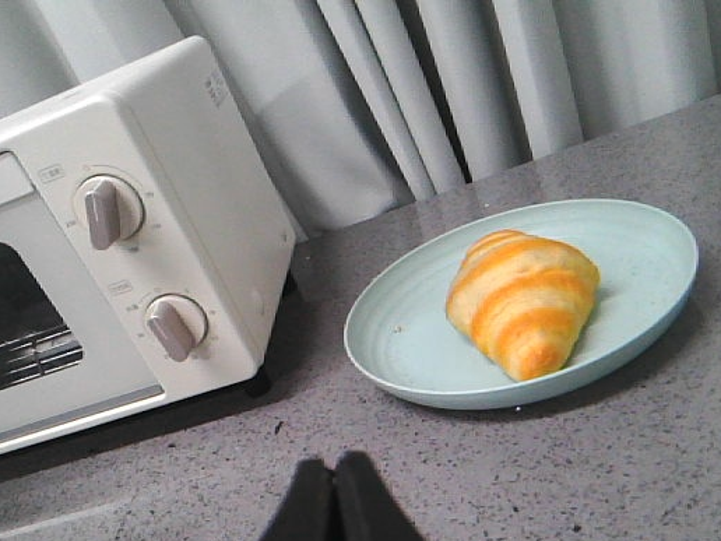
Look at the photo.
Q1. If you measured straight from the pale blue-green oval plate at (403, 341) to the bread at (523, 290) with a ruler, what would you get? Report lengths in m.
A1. 0.099m.

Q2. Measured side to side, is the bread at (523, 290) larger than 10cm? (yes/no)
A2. No.

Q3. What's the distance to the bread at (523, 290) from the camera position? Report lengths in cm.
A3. 35.3cm.

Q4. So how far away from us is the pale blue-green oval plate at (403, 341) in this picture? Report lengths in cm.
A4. 43.0cm.

